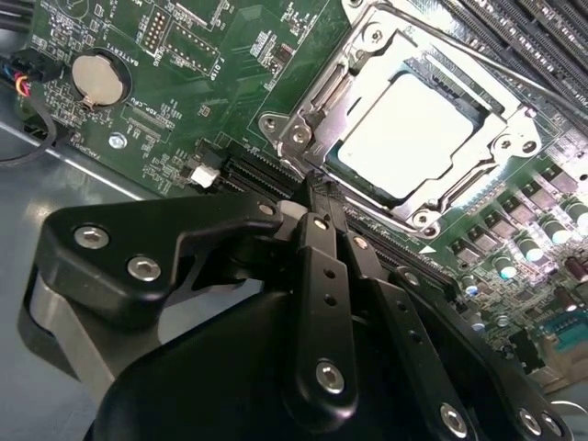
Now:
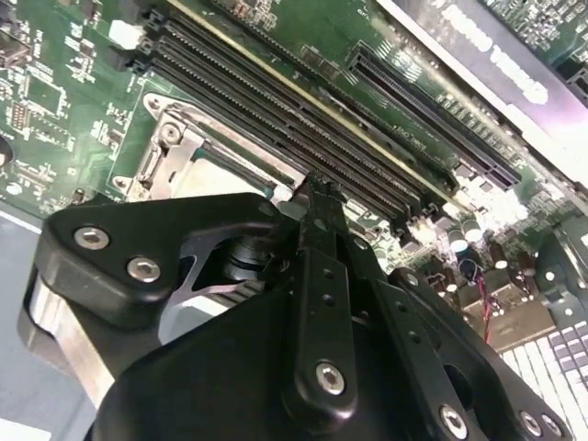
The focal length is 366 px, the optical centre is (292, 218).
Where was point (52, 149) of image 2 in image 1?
[188, 77]
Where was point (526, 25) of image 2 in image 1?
out of view
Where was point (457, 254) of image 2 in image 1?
out of view
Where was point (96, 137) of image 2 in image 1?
[255, 56]
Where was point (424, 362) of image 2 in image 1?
on the gripper
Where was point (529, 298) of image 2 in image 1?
out of view
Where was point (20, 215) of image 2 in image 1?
[117, 180]
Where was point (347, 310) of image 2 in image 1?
on the gripper
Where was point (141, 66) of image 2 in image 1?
out of view
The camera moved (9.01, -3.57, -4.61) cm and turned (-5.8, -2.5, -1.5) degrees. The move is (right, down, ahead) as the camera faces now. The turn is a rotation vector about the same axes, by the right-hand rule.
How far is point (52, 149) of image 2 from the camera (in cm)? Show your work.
Match in image 1: (188, 77)
Lens distortion: small
Corrected for the turn = (188, 77) rotated by (5.8, 2.5, 1.5) degrees = (205, 32)
Parallax in x = 205 − 52 = 153 px
Pixels from centre = 205 − 292 = -87 px
Depth = (focal length × move right − pixels from centre × move ahead) ÷ parallax = (366 × 9.01 − (-87) × (-4.61)) ÷ 153 = (3297.66 − 401.07) ÷ 153 = 2896.59 ÷ 153 = 18.9 cm
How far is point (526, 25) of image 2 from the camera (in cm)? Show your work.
Match in image 1: out of view, so can't triangulate
Estimated depth ≈ 12.3 cm
